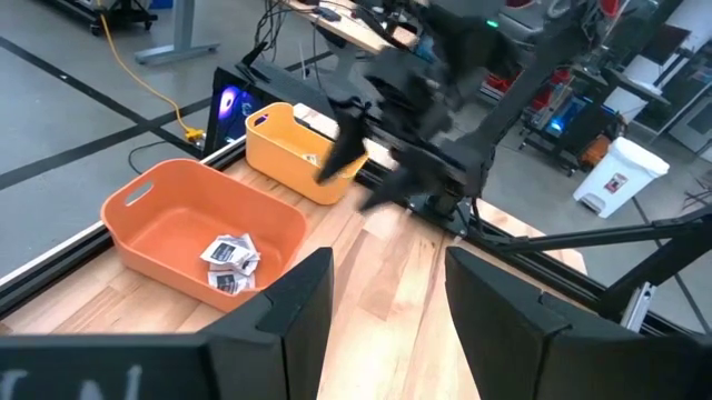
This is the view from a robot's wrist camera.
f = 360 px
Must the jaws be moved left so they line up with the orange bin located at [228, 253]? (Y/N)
Y
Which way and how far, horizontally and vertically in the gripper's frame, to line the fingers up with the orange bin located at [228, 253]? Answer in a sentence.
Move 17.5 centimeters to the left and 15.9 centimeters down.
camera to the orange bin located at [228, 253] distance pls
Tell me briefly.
Roughly 45.2 centimeters.
